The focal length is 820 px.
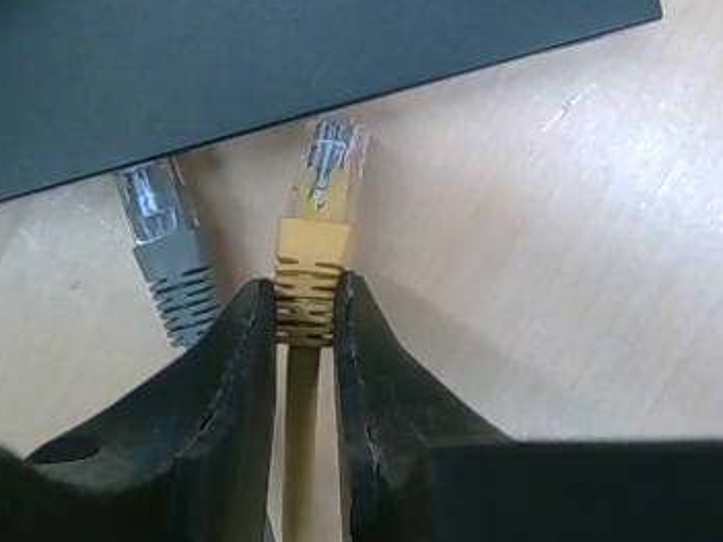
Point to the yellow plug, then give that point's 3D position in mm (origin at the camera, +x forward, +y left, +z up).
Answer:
(314, 231), at (147, 9, 7)

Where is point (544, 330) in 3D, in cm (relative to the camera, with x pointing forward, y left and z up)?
(17.7, -3.9, -1.2)

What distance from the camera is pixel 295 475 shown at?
0.157 meters

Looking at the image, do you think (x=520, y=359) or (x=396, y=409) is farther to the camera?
(x=520, y=359)

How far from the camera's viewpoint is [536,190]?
0.172 m

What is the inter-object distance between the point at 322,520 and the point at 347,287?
0.065m

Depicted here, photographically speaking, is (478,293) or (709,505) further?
(478,293)

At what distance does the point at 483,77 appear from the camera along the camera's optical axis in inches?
6.60

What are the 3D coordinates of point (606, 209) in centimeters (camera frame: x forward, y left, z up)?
(17.2, -5.1, 1.3)

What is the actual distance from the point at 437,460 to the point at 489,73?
14.2 centimetres

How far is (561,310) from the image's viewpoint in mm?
176

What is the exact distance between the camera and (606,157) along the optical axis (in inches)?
6.67

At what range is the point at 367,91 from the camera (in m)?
0.146

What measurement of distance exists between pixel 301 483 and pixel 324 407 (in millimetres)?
17

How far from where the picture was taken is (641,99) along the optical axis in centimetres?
16.7

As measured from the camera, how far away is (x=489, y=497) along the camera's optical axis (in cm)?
3.4

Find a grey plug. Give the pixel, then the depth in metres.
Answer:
(161,238), 0.162 metres

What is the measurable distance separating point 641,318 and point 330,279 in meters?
0.071

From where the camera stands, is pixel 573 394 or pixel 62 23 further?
pixel 573 394
